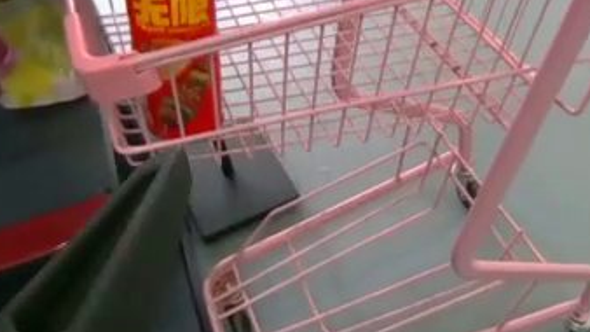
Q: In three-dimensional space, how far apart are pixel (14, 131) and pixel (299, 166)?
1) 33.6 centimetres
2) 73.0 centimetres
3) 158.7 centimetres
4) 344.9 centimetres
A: 2
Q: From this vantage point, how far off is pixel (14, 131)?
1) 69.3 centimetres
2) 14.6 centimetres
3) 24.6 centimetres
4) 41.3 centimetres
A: 1
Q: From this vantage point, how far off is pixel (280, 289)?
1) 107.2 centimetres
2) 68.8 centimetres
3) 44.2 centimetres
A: 1
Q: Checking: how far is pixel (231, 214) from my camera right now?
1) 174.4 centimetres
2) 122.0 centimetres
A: 2
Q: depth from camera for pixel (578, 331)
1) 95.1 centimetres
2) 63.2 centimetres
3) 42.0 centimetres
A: 1
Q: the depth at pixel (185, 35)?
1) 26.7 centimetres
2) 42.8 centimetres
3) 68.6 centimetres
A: 2
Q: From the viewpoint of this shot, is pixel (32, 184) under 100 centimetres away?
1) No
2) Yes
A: 2
